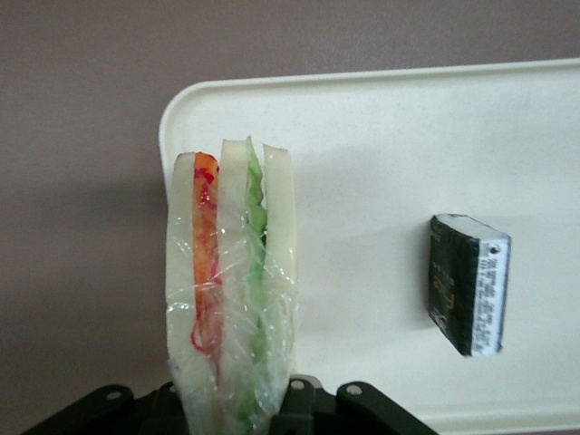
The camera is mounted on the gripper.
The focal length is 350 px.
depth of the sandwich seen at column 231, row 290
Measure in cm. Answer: Approx. 10.8 centimeters.
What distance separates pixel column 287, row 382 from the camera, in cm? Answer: Approx. 11.3 centimeters.
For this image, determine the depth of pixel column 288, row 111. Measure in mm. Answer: Approx. 223 millimeters.
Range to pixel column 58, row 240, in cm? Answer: Approx. 24.2 centimeters.
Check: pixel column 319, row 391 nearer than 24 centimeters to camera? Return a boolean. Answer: True
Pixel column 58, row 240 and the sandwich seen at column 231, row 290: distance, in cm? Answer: Approx. 19.7 centimeters.
